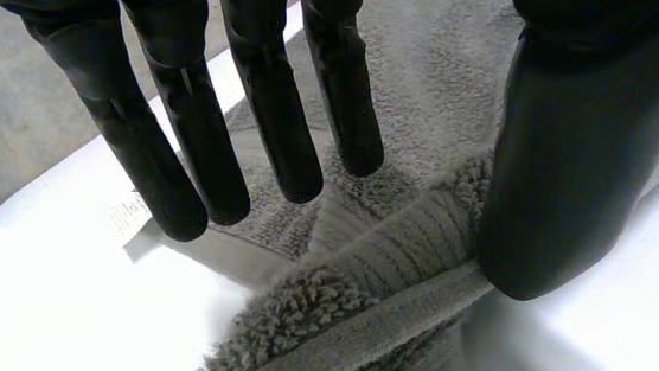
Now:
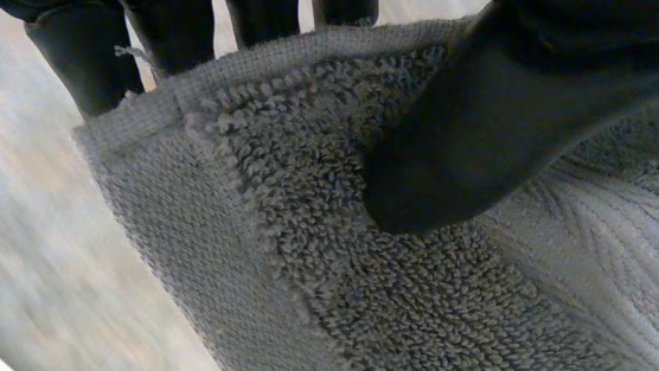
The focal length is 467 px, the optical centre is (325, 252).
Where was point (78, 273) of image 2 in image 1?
out of view
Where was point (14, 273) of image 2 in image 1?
out of view
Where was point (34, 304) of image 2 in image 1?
out of view
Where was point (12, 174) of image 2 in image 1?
out of view
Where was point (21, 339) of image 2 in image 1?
out of view
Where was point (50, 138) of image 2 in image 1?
out of view
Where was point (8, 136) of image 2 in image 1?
out of view
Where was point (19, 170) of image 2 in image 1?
out of view
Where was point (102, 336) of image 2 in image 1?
out of view
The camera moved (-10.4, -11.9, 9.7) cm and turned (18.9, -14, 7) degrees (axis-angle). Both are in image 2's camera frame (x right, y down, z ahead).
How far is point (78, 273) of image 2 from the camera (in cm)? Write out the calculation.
In image 1: out of view, so can't triangulate
Estimated depth ≈ 52.2 cm
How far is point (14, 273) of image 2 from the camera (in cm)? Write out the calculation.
In image 1: out of view, so can't triangulate
Estimated depth ≈ 50.8 cm
